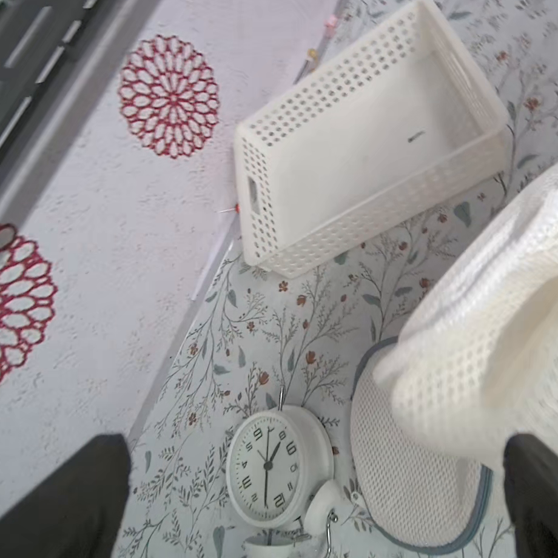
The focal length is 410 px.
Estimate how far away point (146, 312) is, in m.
0.638
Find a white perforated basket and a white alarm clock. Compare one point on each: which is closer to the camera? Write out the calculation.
White perforated basket: pixel (383, 133), depth ~ 58.9 cm
White alarm clock: pixel (282, 487), depth ~ 41.3 cm
Comparison: 41.3 < 58.9
Closer: white alarm clock
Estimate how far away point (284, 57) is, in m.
0.754
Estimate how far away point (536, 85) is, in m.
0.499
